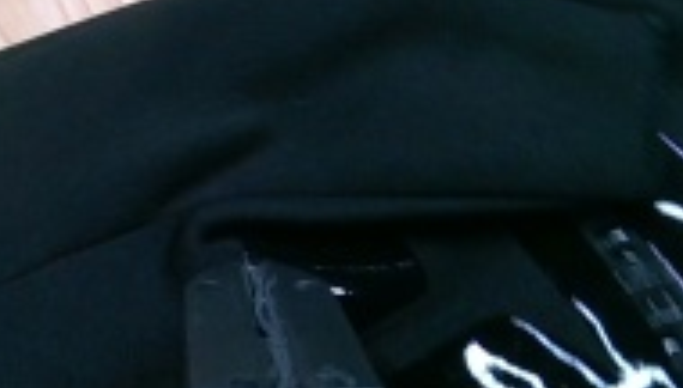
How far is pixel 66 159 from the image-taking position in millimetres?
112

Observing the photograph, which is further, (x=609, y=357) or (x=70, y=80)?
(x=70, y=80)

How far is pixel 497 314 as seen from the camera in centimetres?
10.1

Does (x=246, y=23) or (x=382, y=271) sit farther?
(x=246, y=23)

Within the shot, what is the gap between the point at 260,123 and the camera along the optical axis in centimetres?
11.9

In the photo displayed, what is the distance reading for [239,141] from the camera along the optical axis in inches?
4.58

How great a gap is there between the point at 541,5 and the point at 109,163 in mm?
73

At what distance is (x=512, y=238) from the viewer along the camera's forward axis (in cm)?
10.9

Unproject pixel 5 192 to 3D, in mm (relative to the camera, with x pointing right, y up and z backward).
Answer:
(-49, 1, -108)

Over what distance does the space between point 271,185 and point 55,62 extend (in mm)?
44

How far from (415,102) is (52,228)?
5.6 cm

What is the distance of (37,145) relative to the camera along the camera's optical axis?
114mm

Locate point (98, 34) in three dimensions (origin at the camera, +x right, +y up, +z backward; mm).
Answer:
(-41, 27, -129)

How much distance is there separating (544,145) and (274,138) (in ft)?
0.122

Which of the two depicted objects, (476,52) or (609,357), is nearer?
(609,357)

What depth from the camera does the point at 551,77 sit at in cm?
12.5

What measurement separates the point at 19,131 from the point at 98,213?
0.021 metres

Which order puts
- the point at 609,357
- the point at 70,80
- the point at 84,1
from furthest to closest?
the point at 84,1, the point at 70,80, the point at 609,357

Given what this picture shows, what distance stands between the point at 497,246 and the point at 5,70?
0.270ft

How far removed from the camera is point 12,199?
108 mm

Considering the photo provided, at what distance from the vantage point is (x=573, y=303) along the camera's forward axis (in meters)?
0.103

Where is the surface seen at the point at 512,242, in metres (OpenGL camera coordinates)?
(0.022, -0.007, -0.108)

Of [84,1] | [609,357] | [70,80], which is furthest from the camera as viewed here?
[84,1]
